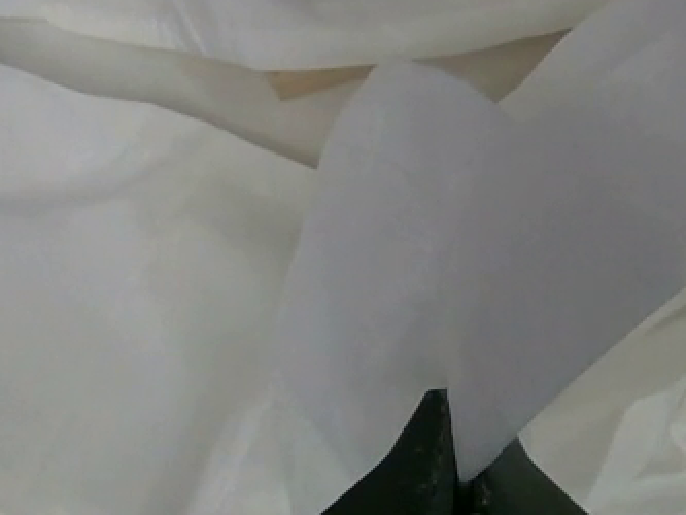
<question>Work out which of the point at (680,505) and the point at (13,495) is closer to the camera.
(a) the point at (13,495) (b) the point at (680,505)</question>
<answer>b</answer>
<question>Depth estimate for the point at (680,396), please.
(a) 227 mm (b) 415 mm</question>
<answer>a</answer>
<question>how about the point at (275,227), is it farther than 800 mm from the camera
(a) No (b) Yes</question>
<answer>a</answer>
<question>the point at (219,398) further than 800 mm from cam
(a) Yes (b) No</question>
<answer>b</answer>
<question>distance from the point at (219,398) to the point at (680,396)?
(a) 330 mm (b) 175 mm</question>
<answer>b</answer>
<question>What is the true 3D distance from the point at (268,505) to the point at (680,505)?
(a) 263 mm (b) 157 mm (c) 439 mm</question>
<answer>b</answer>
<question>What's the distance between the point at (275,227) and the point at (13,495)?
(a) 510 mm (b) 144 mm (c) 271 mm</question>
<answer>b</answer>
